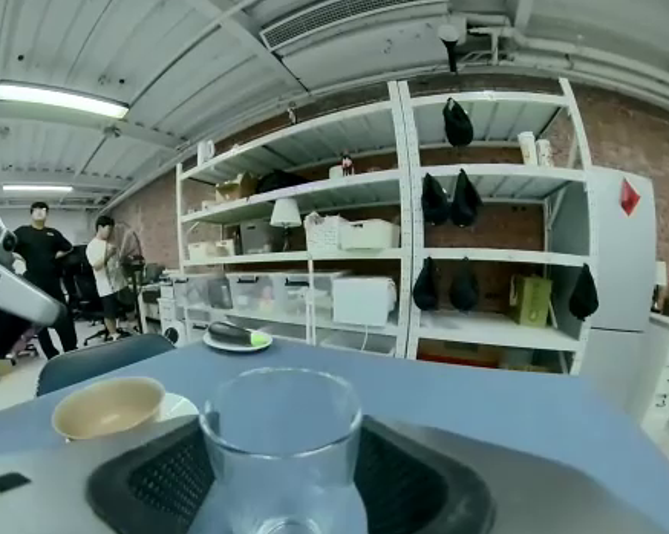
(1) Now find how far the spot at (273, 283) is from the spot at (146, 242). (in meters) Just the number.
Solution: 3.160
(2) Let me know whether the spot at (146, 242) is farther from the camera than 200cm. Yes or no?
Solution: yes
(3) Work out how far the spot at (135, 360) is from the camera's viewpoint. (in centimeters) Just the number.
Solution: 33.9
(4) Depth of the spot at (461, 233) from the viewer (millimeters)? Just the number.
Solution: 1670
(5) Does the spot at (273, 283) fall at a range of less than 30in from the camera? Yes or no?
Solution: no
